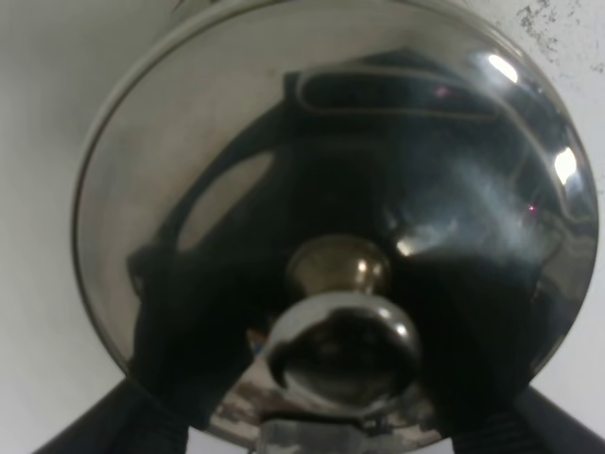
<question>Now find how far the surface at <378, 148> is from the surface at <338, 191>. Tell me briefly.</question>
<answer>Close to 0.8 centimeters.</answer>
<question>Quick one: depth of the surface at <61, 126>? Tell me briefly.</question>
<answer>Somewhere near 16.4 centimeters.</answer>
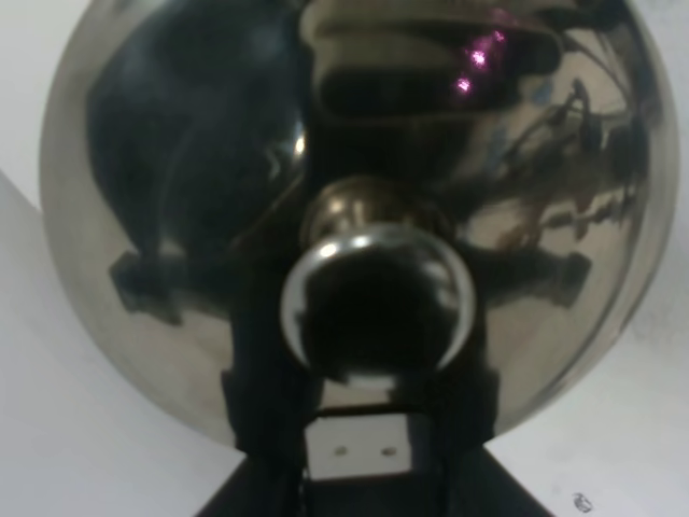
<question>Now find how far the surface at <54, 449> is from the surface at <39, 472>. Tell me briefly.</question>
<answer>Close to 1.5 centimeters.</answer>
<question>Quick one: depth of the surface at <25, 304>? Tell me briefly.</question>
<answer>Somewhere near 42.7 centimeters.</answer>
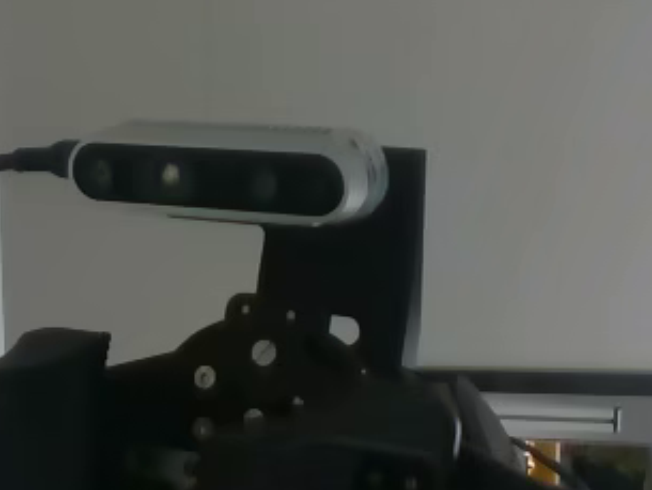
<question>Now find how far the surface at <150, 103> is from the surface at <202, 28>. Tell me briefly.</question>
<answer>Close to 6.4 centimeters.</answer>
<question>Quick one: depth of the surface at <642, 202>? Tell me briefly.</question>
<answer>Somewhere near 95.8 centimeters.</answer>
